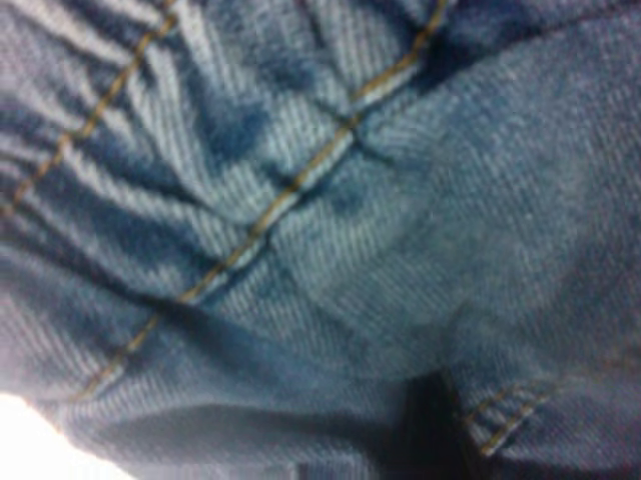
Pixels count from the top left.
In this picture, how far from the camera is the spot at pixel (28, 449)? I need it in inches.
approximately 6.5 in
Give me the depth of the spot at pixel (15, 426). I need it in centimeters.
approximately 16.2 cm
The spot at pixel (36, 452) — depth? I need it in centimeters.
approximately 16.4 cm
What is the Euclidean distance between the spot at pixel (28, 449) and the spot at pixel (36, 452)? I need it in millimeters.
approximately 2 mm
